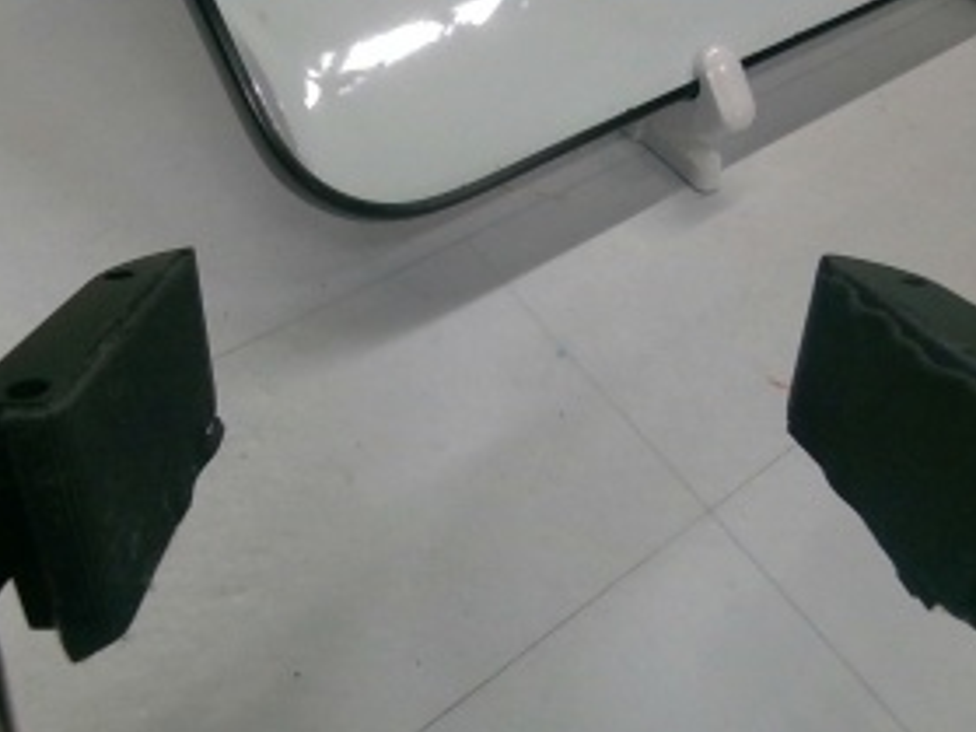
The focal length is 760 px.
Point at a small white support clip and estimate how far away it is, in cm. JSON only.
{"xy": [683, 131], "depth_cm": 21.2}
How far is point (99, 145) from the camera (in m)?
0.212
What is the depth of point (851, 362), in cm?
9.1
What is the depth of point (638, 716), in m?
0.141
